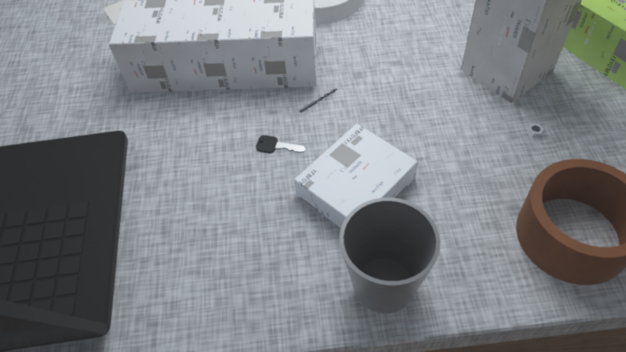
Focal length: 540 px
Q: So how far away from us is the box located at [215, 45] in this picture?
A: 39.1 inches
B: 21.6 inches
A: B
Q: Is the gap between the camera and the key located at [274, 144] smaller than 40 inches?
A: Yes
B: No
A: A
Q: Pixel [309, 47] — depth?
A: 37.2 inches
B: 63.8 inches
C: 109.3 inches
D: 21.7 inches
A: D
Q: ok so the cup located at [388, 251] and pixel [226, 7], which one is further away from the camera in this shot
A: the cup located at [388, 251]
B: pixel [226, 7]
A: B
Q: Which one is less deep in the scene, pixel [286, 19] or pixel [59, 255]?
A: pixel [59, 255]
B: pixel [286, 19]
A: A
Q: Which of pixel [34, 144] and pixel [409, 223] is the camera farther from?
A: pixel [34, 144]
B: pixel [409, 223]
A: A
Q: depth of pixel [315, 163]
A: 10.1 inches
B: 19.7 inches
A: B
